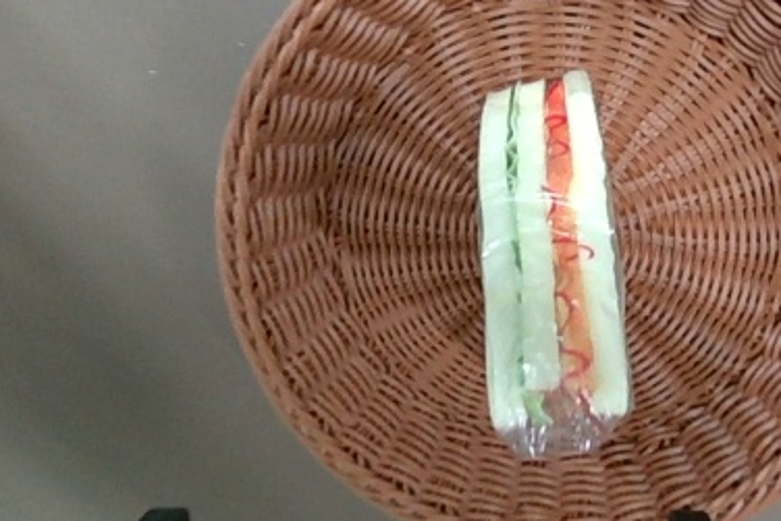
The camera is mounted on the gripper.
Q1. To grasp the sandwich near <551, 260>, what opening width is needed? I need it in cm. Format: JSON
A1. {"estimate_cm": 5.0}

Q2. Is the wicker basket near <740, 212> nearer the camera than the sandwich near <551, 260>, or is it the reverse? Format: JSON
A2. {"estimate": "sandwich"}

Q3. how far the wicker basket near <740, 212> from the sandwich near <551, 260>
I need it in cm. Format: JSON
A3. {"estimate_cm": 11.6}

